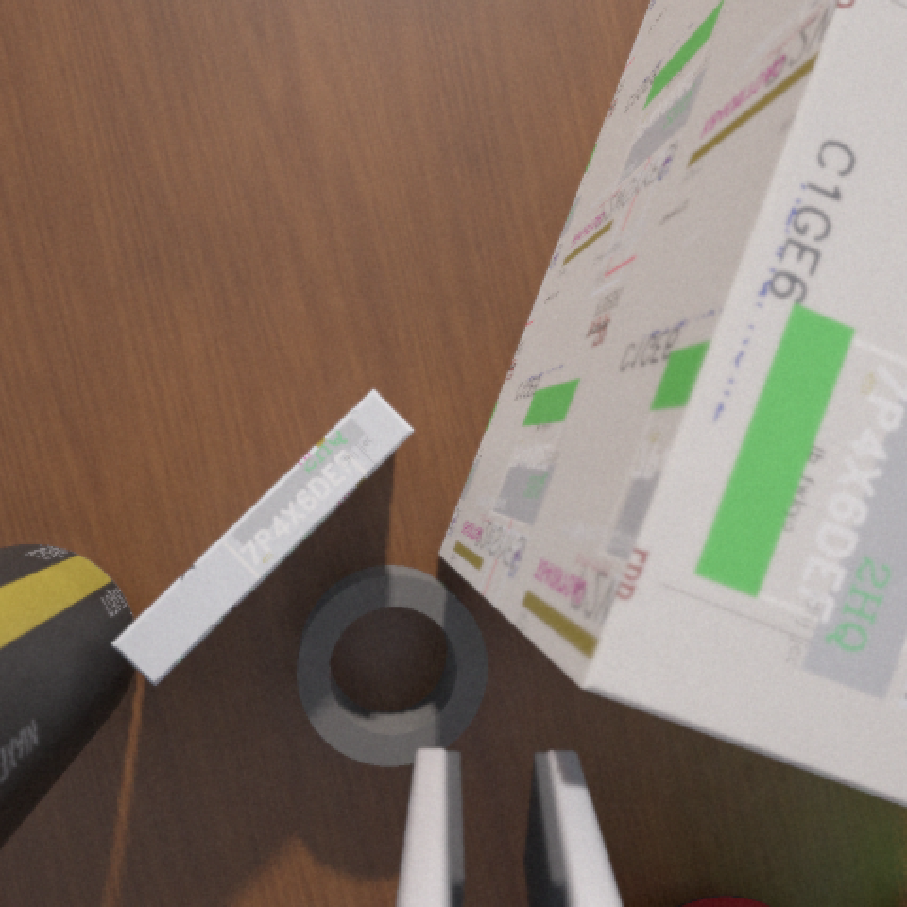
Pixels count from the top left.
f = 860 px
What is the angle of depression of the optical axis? 82°
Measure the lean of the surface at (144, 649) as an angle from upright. 90°
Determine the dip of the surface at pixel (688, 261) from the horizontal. 90°
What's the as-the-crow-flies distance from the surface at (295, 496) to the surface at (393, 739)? 2.8 inches
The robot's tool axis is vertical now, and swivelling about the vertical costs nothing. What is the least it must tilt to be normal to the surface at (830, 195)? 0°
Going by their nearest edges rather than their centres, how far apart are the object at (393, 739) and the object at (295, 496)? 0.7 inches
